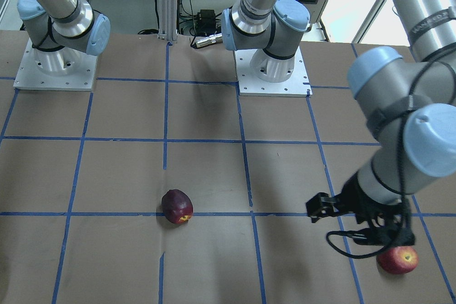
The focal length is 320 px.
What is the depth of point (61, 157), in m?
0.93
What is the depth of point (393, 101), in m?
0.41
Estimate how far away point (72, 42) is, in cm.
89.4
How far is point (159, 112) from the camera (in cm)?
102.4
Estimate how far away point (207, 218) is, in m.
0.85
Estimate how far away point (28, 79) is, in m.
1.05
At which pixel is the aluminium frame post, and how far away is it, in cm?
(168, 8), 108.8 cm
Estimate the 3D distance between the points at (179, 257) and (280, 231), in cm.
27.8
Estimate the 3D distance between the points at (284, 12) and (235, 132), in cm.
37.1
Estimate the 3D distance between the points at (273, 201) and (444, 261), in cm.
45.9
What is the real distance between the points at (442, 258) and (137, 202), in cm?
81.4
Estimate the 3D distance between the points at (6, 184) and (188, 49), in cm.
75.1
